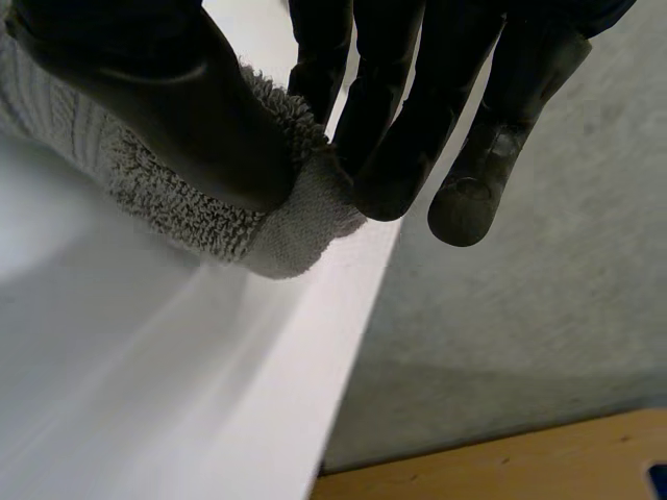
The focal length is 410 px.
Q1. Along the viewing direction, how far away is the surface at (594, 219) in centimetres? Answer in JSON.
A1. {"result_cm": 61.1}

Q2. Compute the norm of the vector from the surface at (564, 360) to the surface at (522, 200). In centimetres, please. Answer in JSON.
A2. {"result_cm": 31.8}

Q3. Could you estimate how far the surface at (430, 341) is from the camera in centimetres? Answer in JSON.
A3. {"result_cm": 80.0}

